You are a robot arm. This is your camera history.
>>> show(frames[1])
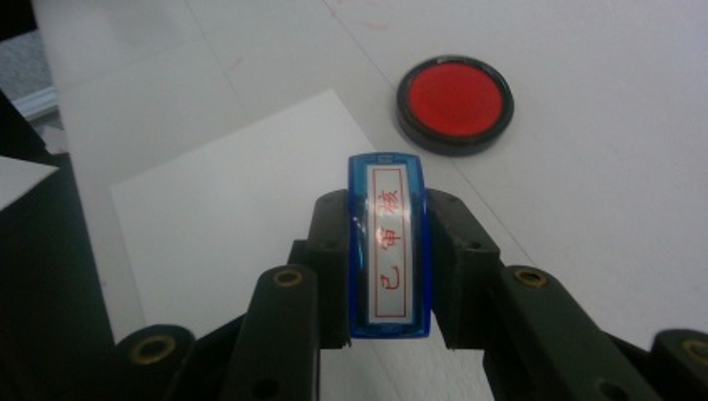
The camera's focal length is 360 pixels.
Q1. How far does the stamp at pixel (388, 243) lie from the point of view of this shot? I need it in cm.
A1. 8.7

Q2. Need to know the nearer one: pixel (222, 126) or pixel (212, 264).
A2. pixel (212, 264)

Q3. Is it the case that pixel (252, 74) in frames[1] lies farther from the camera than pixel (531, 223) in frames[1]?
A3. Yep.

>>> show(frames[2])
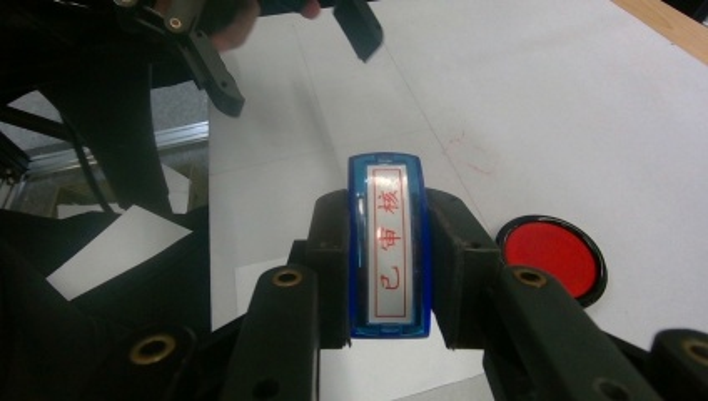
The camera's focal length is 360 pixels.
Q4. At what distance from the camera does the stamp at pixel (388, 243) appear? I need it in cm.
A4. 8.7

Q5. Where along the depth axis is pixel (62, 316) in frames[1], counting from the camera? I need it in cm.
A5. 18.1

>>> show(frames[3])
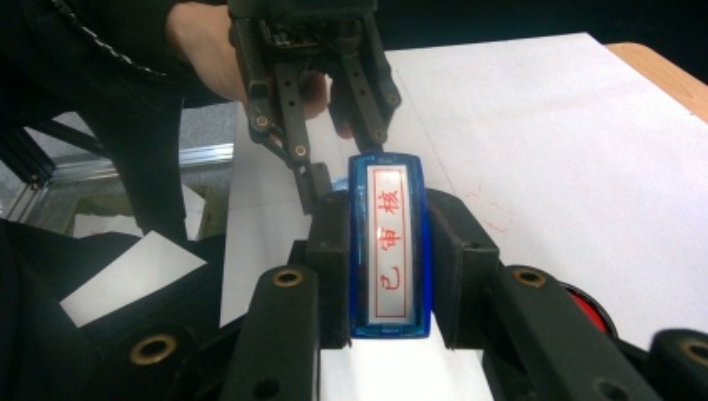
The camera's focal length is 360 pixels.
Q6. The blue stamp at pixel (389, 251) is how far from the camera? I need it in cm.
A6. 8.6

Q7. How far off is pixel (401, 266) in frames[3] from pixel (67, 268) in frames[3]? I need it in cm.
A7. 31.6

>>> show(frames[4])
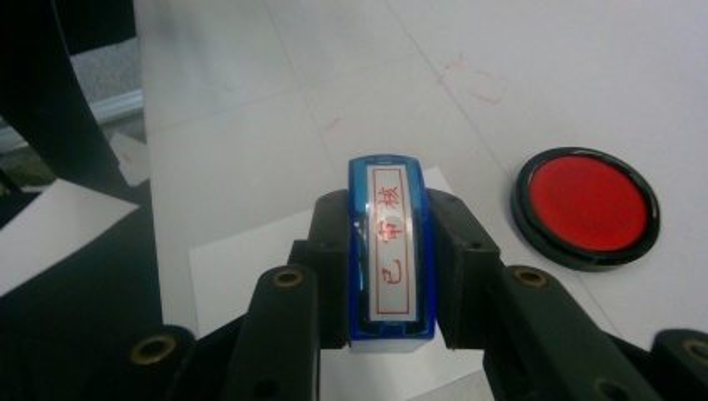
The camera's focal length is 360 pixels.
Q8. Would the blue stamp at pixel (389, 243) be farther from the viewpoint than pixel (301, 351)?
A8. Yep.

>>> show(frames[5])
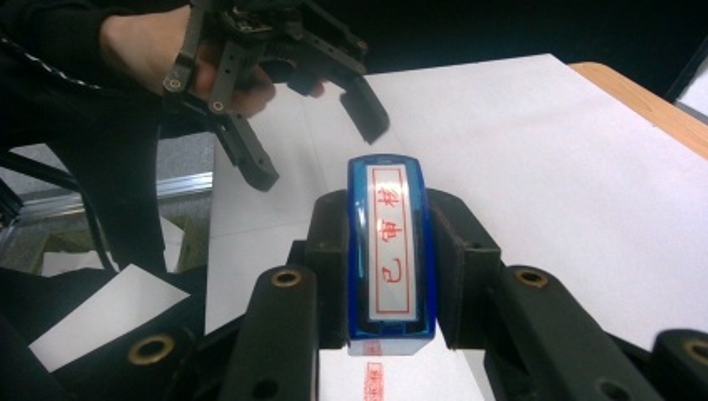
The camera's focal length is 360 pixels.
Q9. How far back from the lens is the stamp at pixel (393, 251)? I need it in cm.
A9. 8.4

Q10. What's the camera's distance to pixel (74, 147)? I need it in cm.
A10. 35.6

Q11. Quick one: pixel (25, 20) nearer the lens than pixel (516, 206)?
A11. Yep.

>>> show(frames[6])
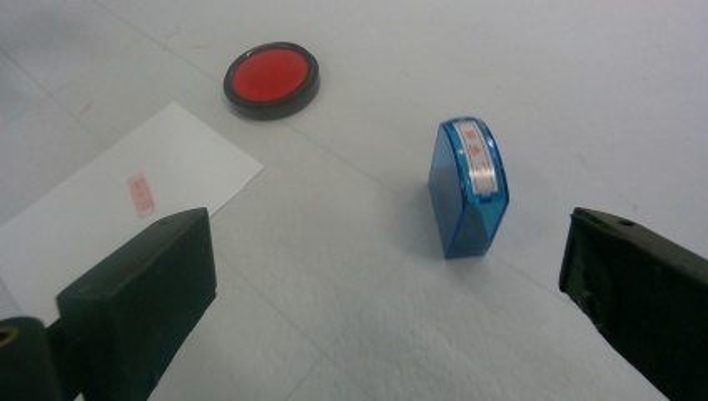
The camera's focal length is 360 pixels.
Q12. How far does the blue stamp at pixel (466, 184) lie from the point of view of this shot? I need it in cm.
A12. 14.9

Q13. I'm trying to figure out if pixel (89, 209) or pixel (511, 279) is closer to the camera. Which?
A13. pixel (511, 279)

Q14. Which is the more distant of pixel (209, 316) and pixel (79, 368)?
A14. pixel (209, 316)

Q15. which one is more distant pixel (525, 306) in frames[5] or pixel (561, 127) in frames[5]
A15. pixel (561, 127) in frames[5]

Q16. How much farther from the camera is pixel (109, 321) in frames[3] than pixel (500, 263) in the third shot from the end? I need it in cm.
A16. 18.3

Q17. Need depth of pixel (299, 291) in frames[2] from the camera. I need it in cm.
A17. 6.6

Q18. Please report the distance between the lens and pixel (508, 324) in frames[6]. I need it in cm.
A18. 17.0

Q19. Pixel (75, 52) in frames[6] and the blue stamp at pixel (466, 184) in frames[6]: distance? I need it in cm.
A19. 35.8

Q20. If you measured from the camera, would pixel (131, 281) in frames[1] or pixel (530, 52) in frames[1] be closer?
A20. pixel (131, 281) in frames[1]

